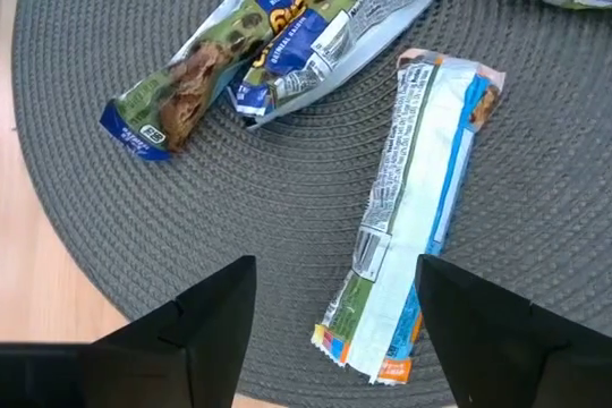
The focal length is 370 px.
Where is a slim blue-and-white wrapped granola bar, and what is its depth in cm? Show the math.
Location: (415, 204)
Endpoints: (357, 370), (456, 57)
Size in pixels = sqrt((456 - 357)**2 + (370 - 57)**2) = 328 px
Actual size ~ 12.9 cm
Depth = focal length * actual size / size in pixels = 370 * 12.9 / 328 = 14.6 cm
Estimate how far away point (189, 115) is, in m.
0.168
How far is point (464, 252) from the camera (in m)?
0.151
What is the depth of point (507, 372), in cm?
6.3
